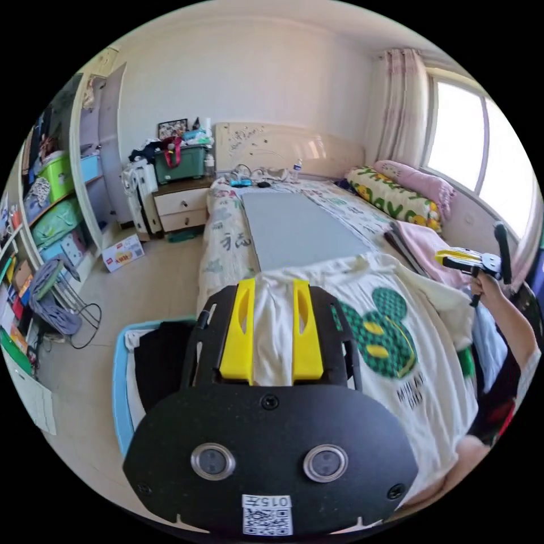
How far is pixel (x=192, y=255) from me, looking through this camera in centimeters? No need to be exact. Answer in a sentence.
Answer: The depth of pixel (x=192, y=255) is 122 cm.
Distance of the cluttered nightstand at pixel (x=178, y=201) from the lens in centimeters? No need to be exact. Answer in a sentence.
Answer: Relative to the camera, the cluttered nightstand at pixel (x=178, y=201) sits at a depth of 113 cm.
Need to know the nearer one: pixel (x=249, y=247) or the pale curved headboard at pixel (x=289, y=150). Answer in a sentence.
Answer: For pixel (x=249, y=247) versus the pale curved headboard at pixel (x=289, y=150), closer to the camera is pixel (x=249, y=247).
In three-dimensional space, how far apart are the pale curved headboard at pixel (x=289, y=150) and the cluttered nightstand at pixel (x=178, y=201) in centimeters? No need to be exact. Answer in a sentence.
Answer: Between the pale curved headboard at pixel (x=289, y=150) and the cluttered nightstand at pixel (x=178, y=201), the distance is 135 cm.
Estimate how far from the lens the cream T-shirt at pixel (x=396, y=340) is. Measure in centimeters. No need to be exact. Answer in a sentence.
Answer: The z-distance from the camera to the cream T-shirt at pixel (x=396, y=340) is 29 cm.
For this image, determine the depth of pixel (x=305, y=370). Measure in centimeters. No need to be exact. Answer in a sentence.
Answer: From where the picture was taken, pixel (x=305, y=370) is about 6 cm away.
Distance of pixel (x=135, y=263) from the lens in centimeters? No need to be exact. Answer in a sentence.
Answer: Pixel (x=135, y=263) sits 109 cm from the camera.
